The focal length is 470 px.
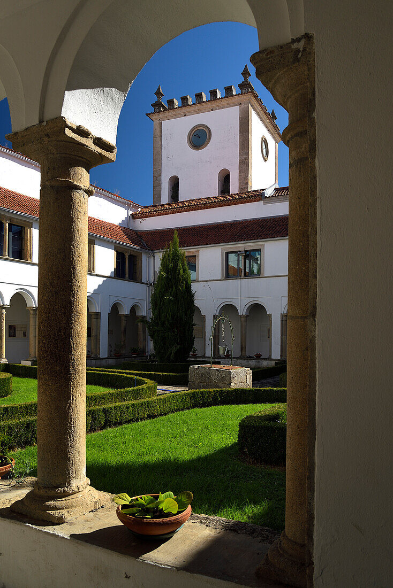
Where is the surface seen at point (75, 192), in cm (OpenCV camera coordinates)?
(-80, -67, 314)

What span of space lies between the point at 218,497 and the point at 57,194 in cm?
290

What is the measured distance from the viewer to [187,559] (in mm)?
2273

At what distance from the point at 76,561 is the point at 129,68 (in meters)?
3.18

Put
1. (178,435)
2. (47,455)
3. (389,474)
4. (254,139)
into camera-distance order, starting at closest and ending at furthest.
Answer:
(389,474) < (47,455) < (178,435) < (254,139)

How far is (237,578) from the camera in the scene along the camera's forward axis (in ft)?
6.84

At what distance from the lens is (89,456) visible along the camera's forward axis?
5.62m

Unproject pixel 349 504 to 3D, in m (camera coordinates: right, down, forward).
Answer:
(0.58, 0.80, 1.80)

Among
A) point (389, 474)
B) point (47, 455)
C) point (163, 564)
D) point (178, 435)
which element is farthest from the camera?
point (178, 435)

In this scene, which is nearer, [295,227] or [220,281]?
[295,227]

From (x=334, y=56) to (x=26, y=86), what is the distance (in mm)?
2216

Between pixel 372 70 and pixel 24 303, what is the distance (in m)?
20.9

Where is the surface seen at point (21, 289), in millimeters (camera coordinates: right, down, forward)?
(-6614, -172, 17859)

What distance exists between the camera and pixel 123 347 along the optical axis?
73.5ft

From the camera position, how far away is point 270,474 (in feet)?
17.5

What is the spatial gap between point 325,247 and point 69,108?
213cm

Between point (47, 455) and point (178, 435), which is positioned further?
point (178, 435)

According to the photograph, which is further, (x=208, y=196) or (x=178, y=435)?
(x=208, y=196)

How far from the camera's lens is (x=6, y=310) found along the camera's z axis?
20.1 m

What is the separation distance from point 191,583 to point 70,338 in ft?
5.19

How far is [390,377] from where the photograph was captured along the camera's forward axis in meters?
1.76

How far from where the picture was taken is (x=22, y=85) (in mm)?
3248

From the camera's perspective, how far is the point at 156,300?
1983 centimetres
